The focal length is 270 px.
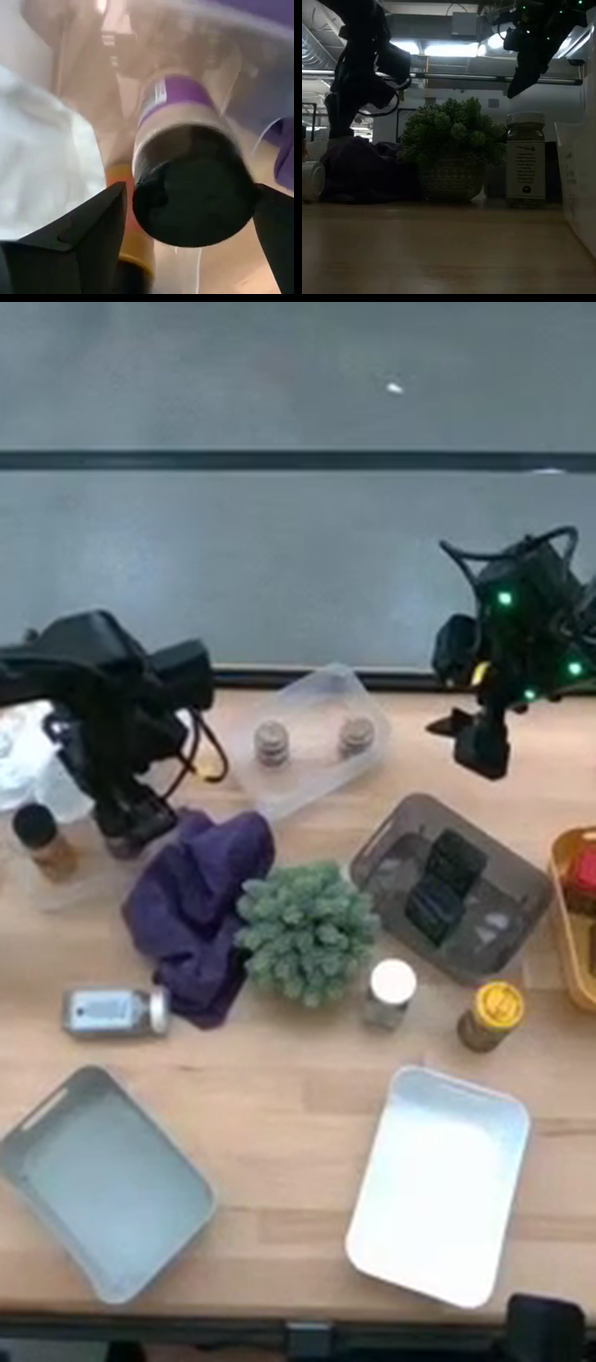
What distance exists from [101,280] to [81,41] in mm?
144

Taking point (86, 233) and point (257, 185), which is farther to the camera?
point (257, 185)

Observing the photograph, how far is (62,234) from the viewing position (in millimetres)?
64

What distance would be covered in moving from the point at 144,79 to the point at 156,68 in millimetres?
11

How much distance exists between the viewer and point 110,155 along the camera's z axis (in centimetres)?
20.7

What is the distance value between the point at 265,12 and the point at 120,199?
0.098 meters

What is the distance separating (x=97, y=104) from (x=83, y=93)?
1.2 cm

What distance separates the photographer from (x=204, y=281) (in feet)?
0.959

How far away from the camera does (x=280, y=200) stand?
8.3 centimetres

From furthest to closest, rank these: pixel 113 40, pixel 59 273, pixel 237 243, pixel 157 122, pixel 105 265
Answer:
1. pixel 237 243
2. pixel 113 40
3. pixel 157 122
4. pixel 105 265
5. pixel 59 273

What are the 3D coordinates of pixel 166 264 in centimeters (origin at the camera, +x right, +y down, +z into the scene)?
(2.0, 12.3, 27.5)

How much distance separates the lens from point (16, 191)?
13.6cm

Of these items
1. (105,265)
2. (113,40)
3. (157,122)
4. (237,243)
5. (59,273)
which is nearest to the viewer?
(59,273)

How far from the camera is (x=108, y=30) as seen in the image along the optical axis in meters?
0.168

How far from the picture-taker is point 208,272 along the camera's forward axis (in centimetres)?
28.3

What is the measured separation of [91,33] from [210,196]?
0.133 metres

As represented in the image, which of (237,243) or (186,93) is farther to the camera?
(237,243)

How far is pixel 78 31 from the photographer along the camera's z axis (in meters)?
0.168

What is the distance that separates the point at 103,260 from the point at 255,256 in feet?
0.802

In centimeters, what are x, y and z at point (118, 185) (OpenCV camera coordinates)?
(-1.1, 1.5, 10.2)

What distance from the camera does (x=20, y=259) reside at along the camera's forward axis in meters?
0.041

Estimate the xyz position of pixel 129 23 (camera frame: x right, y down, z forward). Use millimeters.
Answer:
(-11, -77, 165)

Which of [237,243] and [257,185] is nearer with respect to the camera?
[257,185]
